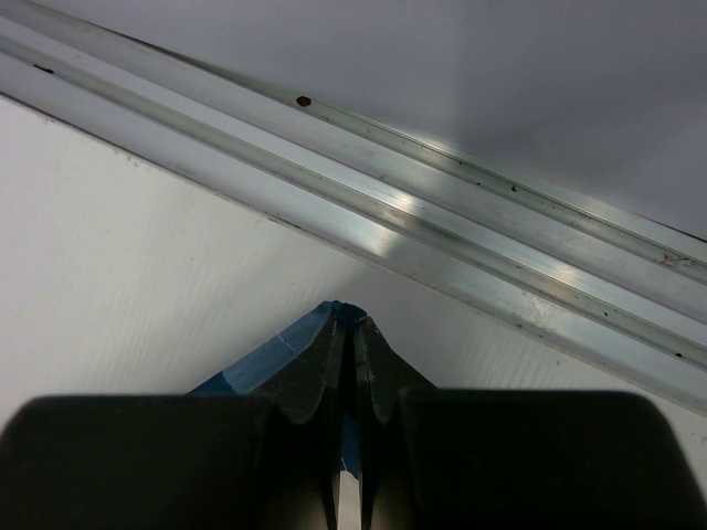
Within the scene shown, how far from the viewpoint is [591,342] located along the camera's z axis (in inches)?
7.54

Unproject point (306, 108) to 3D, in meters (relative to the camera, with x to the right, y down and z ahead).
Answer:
(-0.024, -0.085, 0.239)

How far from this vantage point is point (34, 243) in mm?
226

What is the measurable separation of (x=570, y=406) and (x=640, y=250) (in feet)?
0.744

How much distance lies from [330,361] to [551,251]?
0.514ft

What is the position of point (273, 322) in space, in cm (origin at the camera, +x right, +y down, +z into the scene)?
(-3.6, 2.8, 20.5)

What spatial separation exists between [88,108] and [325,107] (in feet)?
0.410

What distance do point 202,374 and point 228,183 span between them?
9.4cm

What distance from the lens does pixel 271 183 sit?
0.214 m

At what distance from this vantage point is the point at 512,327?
19.0 cm

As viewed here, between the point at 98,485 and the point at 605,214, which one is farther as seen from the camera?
the point at 605,214

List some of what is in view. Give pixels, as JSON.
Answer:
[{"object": "cloth", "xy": [261, 360]}]

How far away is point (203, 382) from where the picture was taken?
211 mm

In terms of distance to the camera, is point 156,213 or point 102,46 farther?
point 102,46

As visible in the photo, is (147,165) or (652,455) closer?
(652,455)

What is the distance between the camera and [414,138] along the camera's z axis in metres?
0.229

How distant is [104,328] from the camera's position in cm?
22.0

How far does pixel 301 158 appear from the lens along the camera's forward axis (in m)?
0.218
